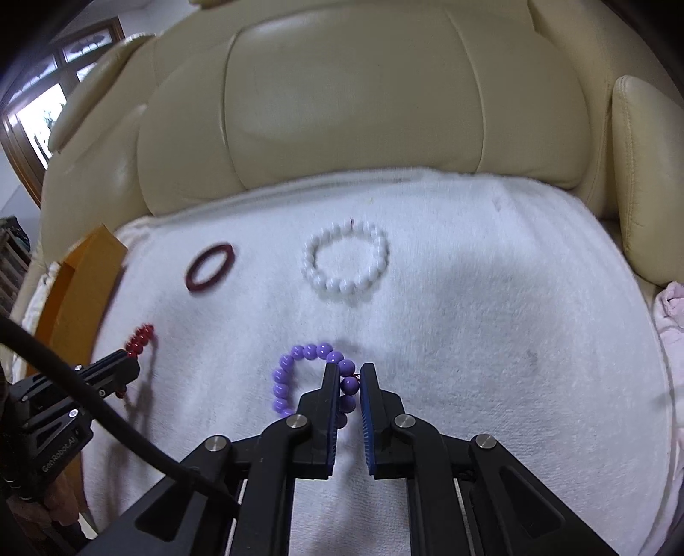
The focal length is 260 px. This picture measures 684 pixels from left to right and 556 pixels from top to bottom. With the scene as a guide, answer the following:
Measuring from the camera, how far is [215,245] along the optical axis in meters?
0.22

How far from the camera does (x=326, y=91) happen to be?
0.20 metres

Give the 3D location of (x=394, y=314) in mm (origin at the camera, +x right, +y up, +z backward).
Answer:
(29, -8, -159)

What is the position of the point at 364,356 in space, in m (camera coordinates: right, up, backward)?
(0.010, -0.031, -0.149)

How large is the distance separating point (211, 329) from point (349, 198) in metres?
0.17

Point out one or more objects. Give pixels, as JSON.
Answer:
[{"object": "black cable", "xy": [86, 406]}, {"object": "wood-framed window", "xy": [39, 111]}, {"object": "purple bead bracelet", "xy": [299, 377]}]

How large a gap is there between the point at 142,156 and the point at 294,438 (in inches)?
18.87

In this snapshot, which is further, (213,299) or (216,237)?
(216,237)

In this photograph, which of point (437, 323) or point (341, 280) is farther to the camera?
point (341, 280)

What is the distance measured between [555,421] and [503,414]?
0.115 feet

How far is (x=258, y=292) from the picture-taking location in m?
0.19

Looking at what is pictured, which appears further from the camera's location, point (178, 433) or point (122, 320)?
point (122, 320)

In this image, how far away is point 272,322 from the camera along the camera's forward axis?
0.17 m

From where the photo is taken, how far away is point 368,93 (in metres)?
0.20

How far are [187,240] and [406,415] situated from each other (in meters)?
0.29

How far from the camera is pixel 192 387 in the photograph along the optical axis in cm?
15.2

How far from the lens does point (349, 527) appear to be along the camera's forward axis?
9.7cm

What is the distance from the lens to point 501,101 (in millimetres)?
182
